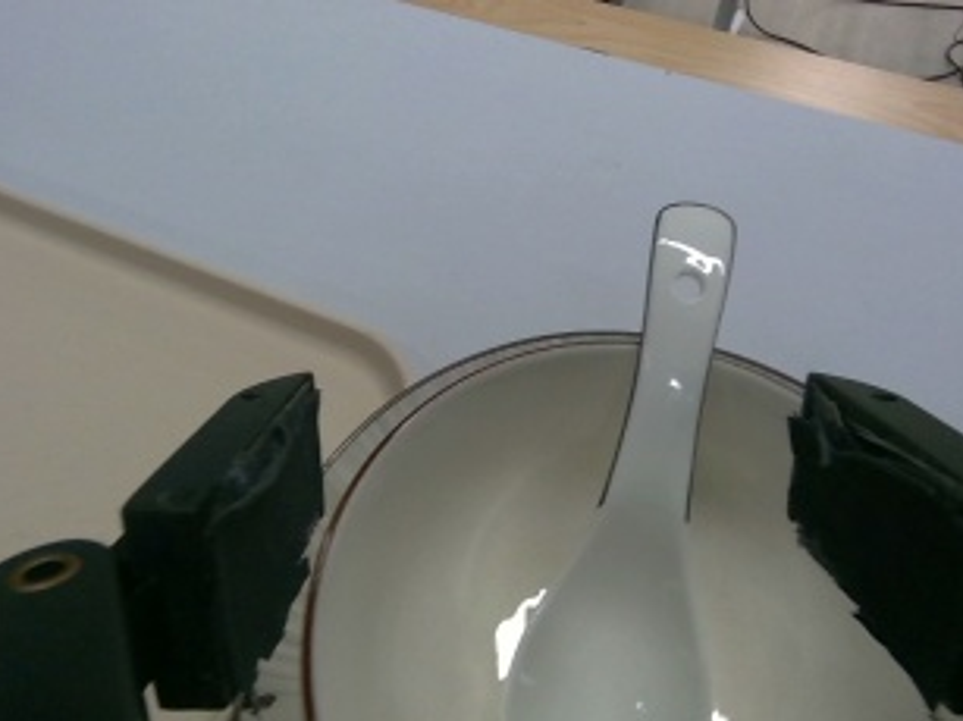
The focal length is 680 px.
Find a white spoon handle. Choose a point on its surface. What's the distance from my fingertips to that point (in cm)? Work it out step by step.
Where the fingertips would meet: pixel (551, 415), depth: about 11.2 cm
White spoon handle: pixel (663, 446), depth: about 15.2 cm
Ahead = object depth - fingertip depth = 15.2 - 11.2 = 4.0 cm
Right of the fingertips: about 2.8 cm
Down from the fingertips: about 0.9 cm
Straight-line distance = sqrt(ahead^2 + right^2 + down^2) = sqrt(4.0^2 + 2.8^2 + 0.9^2) = 5.0 cm
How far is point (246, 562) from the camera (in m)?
0.072
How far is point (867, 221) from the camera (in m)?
0.288
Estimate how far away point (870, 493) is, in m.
0.082
